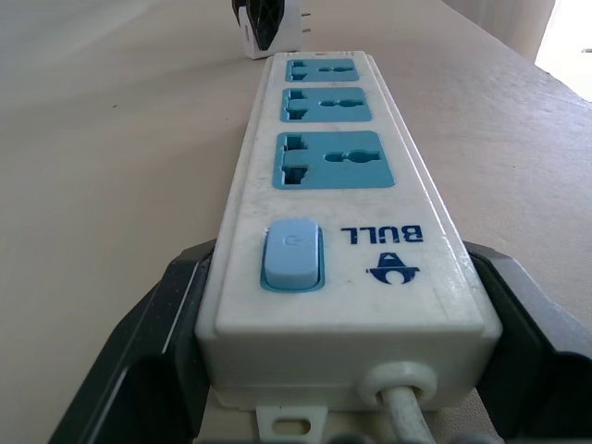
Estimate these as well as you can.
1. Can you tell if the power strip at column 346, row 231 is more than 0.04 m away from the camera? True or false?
True
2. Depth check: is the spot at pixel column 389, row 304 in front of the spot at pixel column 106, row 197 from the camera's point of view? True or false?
True
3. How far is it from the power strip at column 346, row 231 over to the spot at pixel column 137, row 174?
0.126 m
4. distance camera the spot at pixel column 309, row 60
0.193 m
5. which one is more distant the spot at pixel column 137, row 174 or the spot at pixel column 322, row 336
The spot at pixel column 137, row 174
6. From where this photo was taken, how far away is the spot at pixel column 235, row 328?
0.065 m
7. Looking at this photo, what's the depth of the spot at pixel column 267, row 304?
0.068 m
